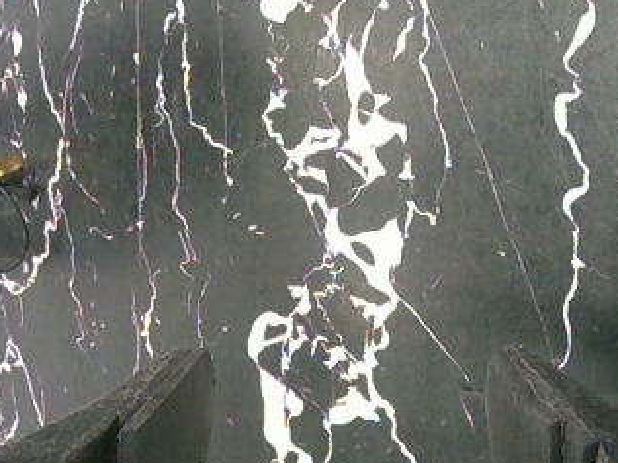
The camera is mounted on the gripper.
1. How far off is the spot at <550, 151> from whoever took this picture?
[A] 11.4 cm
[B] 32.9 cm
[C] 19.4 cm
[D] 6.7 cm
[C] 19.4 cm
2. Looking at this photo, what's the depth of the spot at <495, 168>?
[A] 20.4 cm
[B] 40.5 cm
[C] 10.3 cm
[A] 20.4 cm
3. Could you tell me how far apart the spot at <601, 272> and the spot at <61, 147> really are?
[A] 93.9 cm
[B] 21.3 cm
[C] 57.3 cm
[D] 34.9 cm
[B] 21.3 cm
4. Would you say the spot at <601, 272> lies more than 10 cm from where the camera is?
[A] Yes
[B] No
[A] Yes
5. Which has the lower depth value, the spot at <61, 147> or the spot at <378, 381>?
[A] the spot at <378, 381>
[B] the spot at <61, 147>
[A] the spot at <378, 381>
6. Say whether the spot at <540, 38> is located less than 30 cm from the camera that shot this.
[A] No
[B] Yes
[B] Yes
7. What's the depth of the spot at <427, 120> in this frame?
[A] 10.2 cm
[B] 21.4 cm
[B] 21.4 cm
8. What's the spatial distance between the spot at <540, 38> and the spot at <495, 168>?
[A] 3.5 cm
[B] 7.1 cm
[A] 3.5 cm
